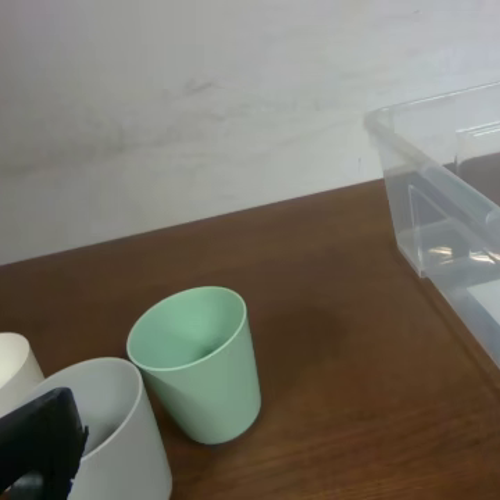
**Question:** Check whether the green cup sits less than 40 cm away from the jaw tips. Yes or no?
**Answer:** yes

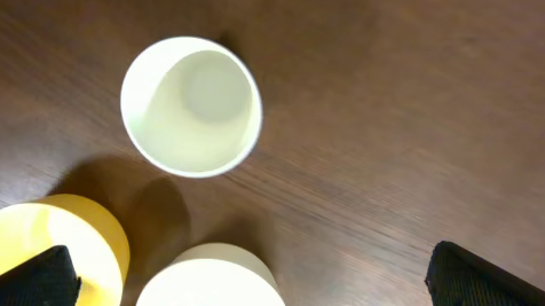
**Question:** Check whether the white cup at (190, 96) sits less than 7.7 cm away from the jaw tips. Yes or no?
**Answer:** no

